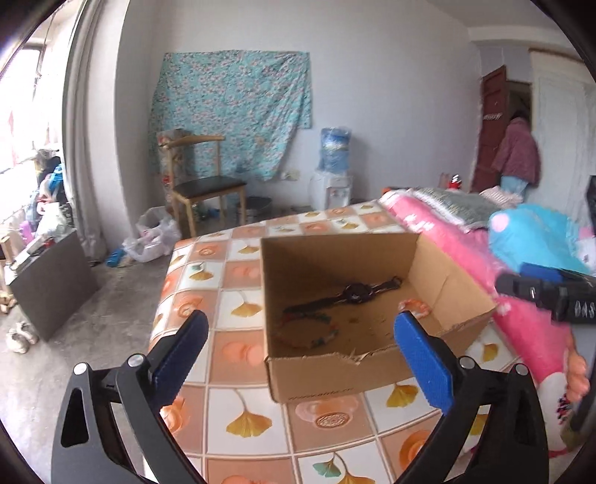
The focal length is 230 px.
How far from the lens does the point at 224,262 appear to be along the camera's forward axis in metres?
0.48

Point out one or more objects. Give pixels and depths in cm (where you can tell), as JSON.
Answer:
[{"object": "water dispenser", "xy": [333, 178]}, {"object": "blue plush", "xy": [536, 238]}, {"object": "multicoloured bead bracelet", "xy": [308, 331]}, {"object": "pink bead bracelet", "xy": [415, 305]}, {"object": "open cardboard box", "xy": [335, 379], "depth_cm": 20.5}, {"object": "black watch", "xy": [357, 292], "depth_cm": 38.5}]

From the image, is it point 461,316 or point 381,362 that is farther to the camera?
point 461,316

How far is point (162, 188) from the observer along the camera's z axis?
61.97 inches

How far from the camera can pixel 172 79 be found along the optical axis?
1198 millimetres

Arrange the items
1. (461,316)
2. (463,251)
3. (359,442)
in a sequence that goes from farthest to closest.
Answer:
(463,251) → (461,316) → (359,442)

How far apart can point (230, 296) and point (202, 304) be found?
0.173ft

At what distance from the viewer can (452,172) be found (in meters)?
2.17

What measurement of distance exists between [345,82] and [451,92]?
4.402 feet

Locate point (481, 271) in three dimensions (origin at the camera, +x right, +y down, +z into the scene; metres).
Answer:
(0.444, 0.049, 0.426)

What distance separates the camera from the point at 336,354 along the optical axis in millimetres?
175

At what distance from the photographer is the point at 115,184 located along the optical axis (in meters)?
1.05

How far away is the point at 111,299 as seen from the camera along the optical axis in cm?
90.6

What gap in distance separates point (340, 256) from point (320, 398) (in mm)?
232

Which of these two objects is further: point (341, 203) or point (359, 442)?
point (341, 203)

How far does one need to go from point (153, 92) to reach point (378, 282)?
200.1 cm

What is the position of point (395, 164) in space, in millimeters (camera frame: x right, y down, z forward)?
(956, -865, 1998)

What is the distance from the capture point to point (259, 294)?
1.321 feet
